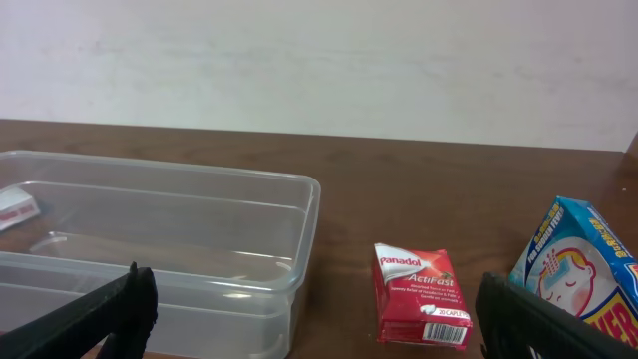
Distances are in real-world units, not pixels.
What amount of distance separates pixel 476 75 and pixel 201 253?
0.499 meters

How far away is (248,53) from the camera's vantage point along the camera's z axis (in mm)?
542

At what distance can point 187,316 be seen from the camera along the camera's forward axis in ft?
0.686

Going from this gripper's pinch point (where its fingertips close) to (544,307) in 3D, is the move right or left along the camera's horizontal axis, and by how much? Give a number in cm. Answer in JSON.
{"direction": "right", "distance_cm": 5.1}

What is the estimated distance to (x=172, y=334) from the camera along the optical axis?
0.226 m

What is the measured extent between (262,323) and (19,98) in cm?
72.4

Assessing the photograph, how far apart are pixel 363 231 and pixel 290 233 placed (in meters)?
0.099

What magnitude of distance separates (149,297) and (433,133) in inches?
22.75

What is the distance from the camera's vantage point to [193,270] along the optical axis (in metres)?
0.319

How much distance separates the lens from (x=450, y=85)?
1.789 ft

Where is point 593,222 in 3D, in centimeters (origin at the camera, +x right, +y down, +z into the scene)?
(20.4, 3.3, 23.5)

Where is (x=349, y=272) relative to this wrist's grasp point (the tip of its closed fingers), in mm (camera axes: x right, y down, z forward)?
(34, 60, 231)

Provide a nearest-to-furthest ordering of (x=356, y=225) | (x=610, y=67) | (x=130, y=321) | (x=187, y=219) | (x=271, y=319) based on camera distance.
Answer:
(x=130, y=321) < (x=271, y=319) < (x=187, y=219) < (x=356, y=225) < (x=610, y=67)

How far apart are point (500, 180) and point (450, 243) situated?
0.639 ft

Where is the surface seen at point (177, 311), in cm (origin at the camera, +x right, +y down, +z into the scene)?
(-8.9, 8.6, 20.7)

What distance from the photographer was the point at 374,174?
19.60 inches

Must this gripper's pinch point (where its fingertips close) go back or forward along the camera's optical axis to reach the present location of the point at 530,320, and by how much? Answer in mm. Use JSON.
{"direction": "back", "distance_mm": 22}

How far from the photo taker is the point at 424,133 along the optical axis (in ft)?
1.951

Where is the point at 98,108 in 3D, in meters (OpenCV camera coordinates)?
(-0.419, -0.135, 0.616)

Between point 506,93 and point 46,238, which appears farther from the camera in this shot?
point 506,93

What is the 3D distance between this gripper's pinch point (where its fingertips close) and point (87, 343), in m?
0.055

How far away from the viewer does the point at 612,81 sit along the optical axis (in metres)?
0.523

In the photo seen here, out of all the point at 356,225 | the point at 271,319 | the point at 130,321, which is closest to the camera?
the point at 130,321

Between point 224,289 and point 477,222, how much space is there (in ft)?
1.099

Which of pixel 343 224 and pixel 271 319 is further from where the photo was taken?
pixel 343 224

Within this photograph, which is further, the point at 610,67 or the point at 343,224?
the point at 610,67

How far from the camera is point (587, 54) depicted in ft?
1.654
